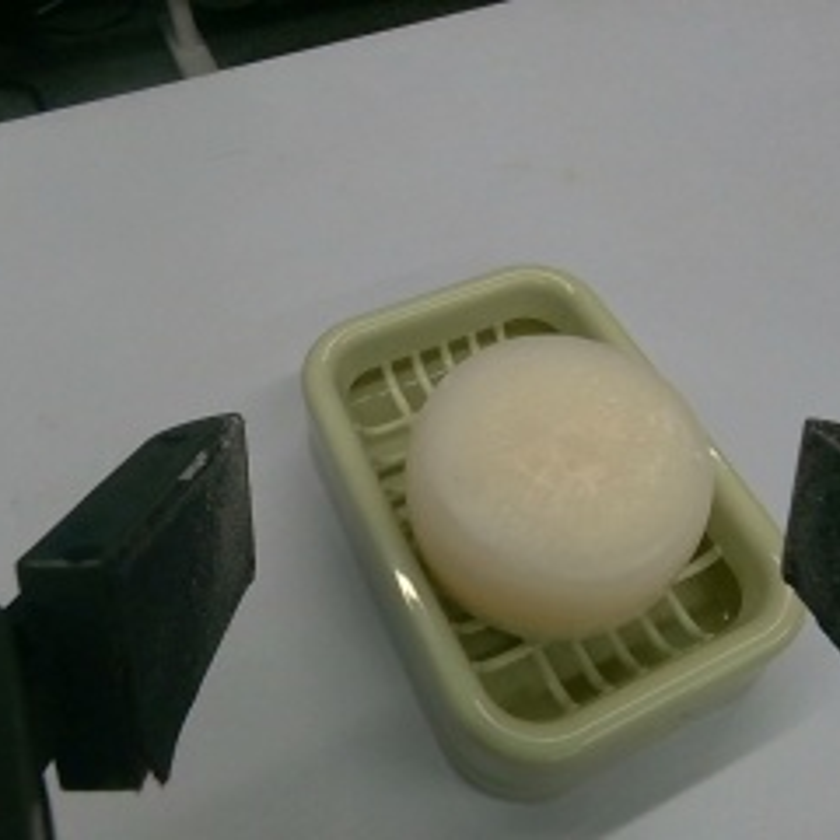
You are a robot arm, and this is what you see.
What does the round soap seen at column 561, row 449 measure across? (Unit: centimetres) 6.4 cm or so.
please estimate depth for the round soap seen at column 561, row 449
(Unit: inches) I'd say 6.2 in.
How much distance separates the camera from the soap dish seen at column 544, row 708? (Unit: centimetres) The soap dish seen at column 544, row 708 sits about 16.4 cm away.
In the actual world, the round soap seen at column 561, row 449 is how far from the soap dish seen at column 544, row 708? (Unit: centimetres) Around 5.6 cm.
